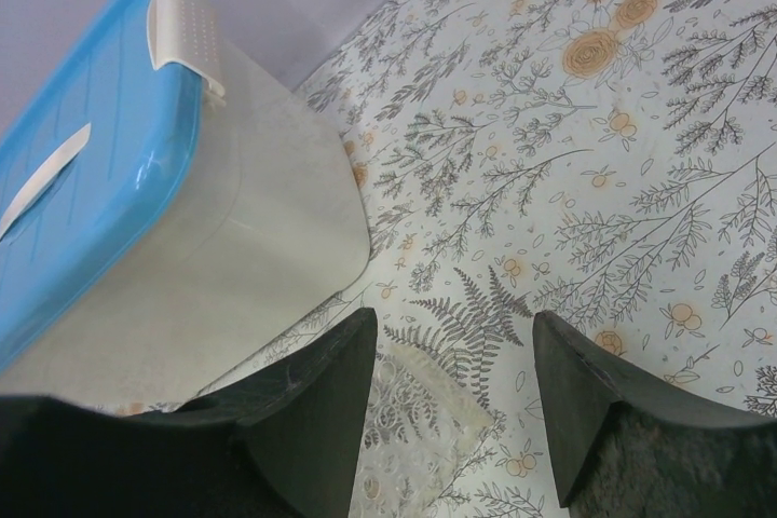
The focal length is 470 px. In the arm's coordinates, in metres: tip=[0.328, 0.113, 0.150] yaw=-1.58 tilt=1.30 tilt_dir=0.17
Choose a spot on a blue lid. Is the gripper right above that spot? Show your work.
Blue lid: pixel (100, 205)
Spot straight below the gripper: (594, 375)
Offset right in the image ~ -0.182 m
Offset up in the image ~ 0.074 m
Image right, in the arm's axes = (cos(yaw), sin(yaw)) = (cos(-1.58), sin(-1.58)) = (-0.009, -1.000)
Image up, in the arm's axes = (-sin(yaw), cos(yaw)) = (1.000, -0.009)
Move = offset right * image right + offset up * image up = -0.182 * (-0.009, -1.000) + 0.074 * (1.000, -0.009) = (0.076, 0.181) m
Target = tip + move = (0.328, 0.113) + (0.076, 0.181) = (0.404, 0.294) m
Length of the move = sqrt(0.076**2 + 0.181**2) = 0.196 m
Lined up (within 0.02 m)? 0.196 >= 0.02, so no
